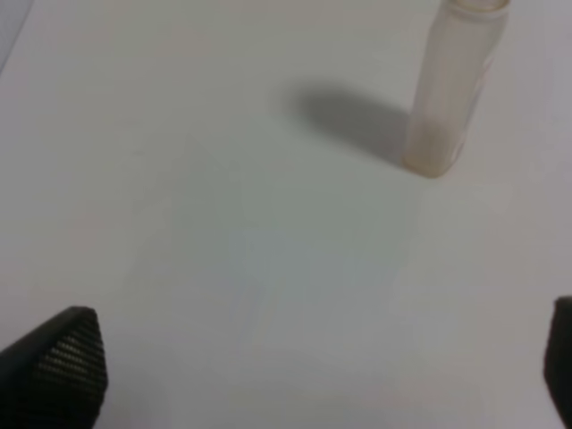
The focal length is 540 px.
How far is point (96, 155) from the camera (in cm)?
42.1
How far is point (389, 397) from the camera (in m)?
0.297
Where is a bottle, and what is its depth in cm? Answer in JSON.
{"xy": [467, 29], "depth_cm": 30.3}
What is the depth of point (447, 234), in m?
0.366
